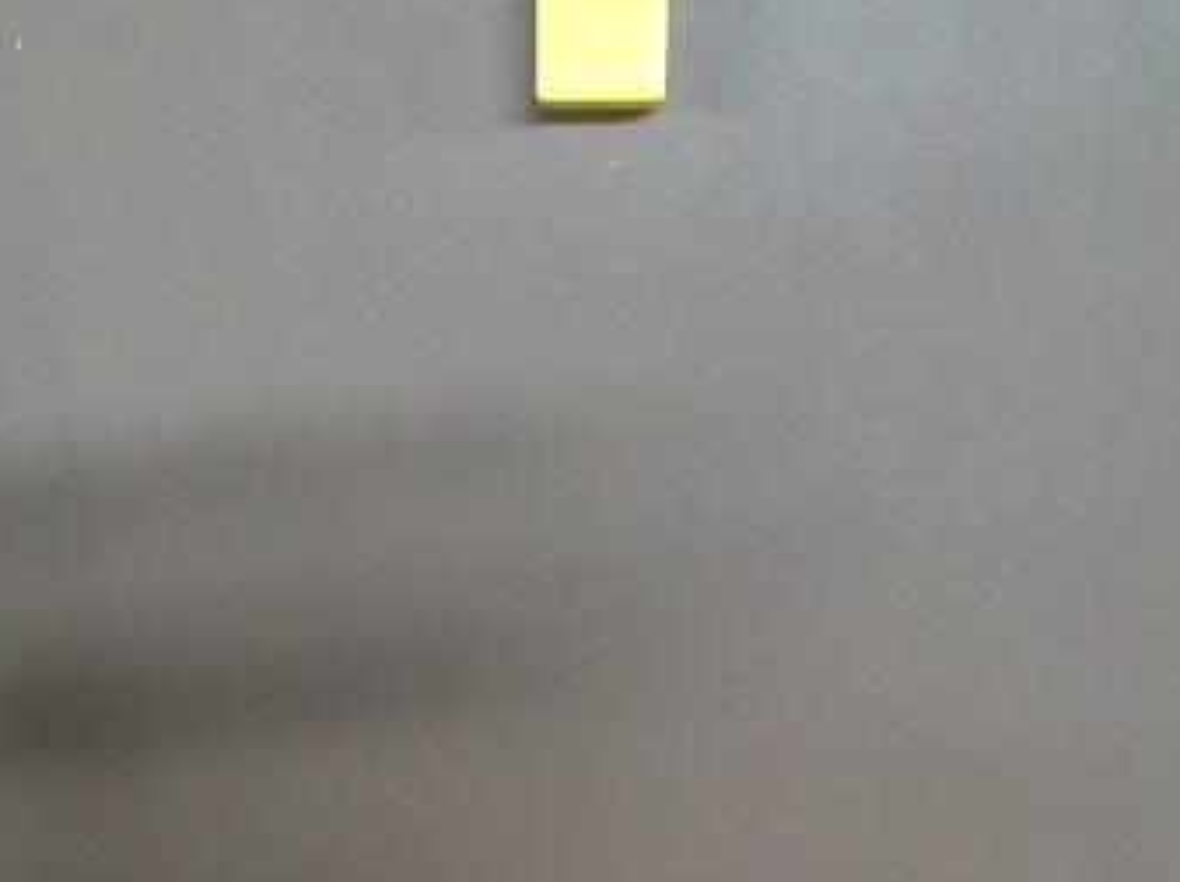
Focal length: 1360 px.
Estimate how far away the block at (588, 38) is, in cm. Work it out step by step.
True size ≈ 5.0 cm
Edges: (537, 38), (667, 38)
Size in the image = 667 - 537 = 130 px
Distance = focal length * true size / size in the image = 1360 * 5.0 / 130 = 52.3 cm
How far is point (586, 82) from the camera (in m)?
0.526
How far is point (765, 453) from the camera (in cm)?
59.9
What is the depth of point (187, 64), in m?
0.568
